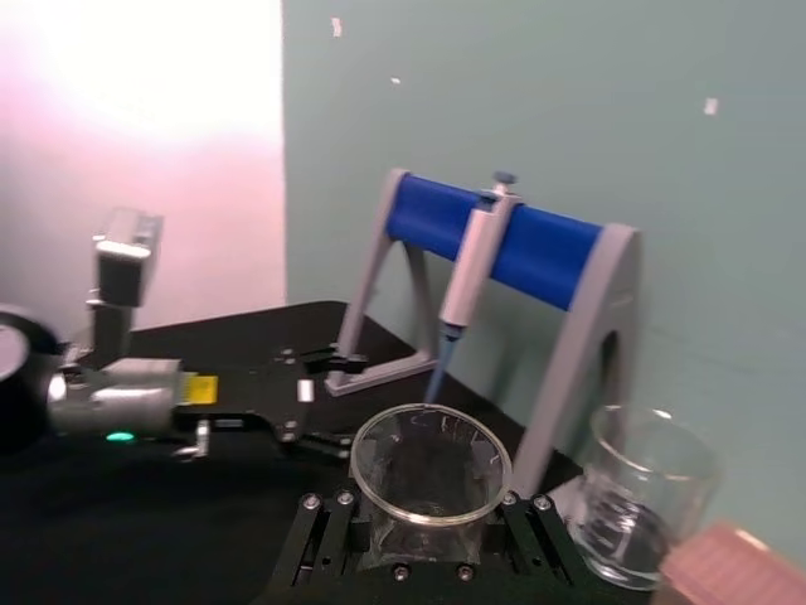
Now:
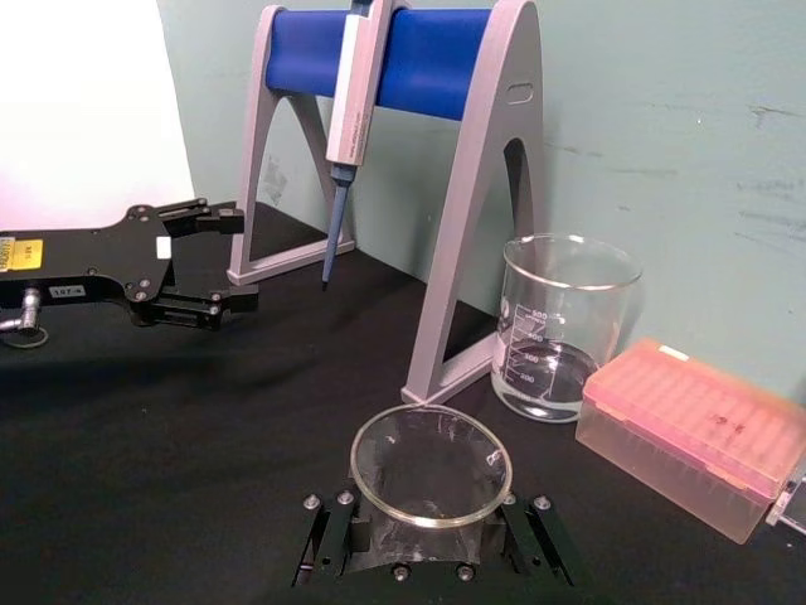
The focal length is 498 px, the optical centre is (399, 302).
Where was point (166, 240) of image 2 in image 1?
[307, 383]
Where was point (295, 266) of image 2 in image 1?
[386, 380]
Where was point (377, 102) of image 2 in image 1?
[491, 276]
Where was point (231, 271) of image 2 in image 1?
[329, 382]
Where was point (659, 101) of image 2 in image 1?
[745, 310]
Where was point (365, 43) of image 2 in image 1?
[488, 233]
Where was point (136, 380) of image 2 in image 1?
[251, 486]
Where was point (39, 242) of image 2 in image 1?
[214, 379]
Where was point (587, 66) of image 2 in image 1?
[679, 266]
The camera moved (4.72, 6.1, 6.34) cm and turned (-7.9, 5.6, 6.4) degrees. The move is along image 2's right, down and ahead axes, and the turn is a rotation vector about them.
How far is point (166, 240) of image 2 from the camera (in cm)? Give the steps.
In image 1: (307, 383)
Lens distortion: small
Corrected for the turn = (307, 383) rotated by (7.9, -5.6, -6.4) degrees = (263, 327)
Disparity in x = 263 − 166 = 97 px
Pixels from centre = 263 − 399 = -136 px
Depth = (focal length × move right − pixels from centre × move ahead) ÷ disparity = (498 × 4.72 − (-136) × 6.34) ÷ 97 = (2350.56 − (-862.24)) ÷ 97 = 3212.8 ÷ 97 = 33.1 cm
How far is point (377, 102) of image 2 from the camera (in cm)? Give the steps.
In image 1: (491, 276)
Lens distortion: small
Corrected for the turn = (491, 276) rotated by (7.9, -5.6, -6.4) degrees = (435, 200)
Disparity in y = 200 − 102 = 98 px
Pixels from centre = 200 − 302 = -102 px
Depth = (focal length × move down − pixels from centre × move ahead) ÷ disparity = (498 × 6.1 − (-102) × 6.34) ÷ 98 = (3037.8 − (-646.68)) ÷ 98 = 3684.48 ÷ 98 = 37.6 cm
